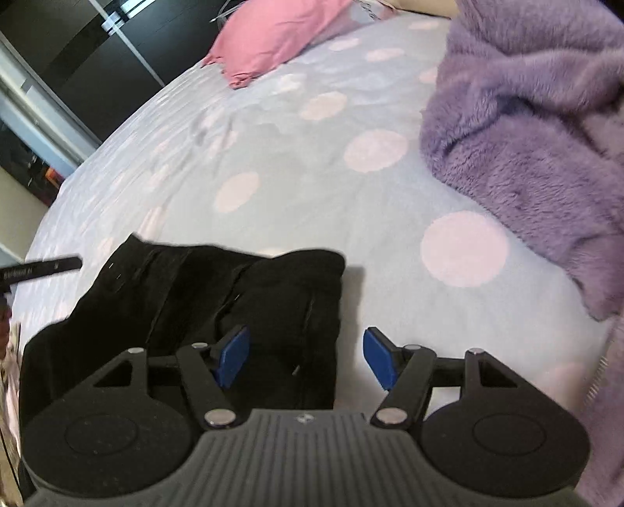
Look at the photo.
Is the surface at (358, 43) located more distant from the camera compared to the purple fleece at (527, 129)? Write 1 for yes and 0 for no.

1

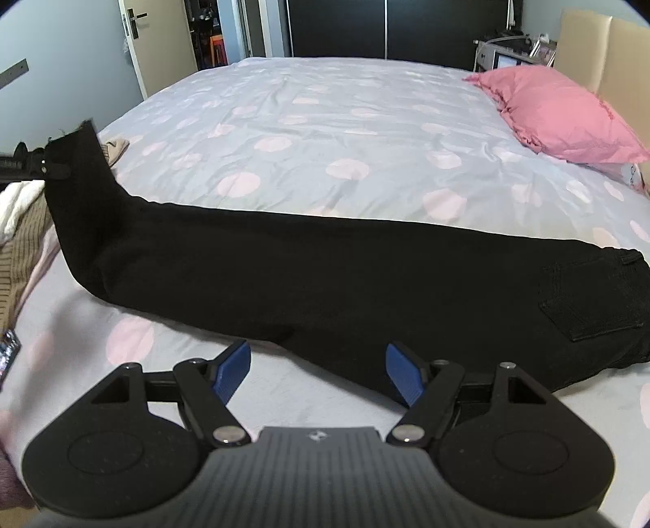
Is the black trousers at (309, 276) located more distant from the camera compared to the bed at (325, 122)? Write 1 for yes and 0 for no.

0

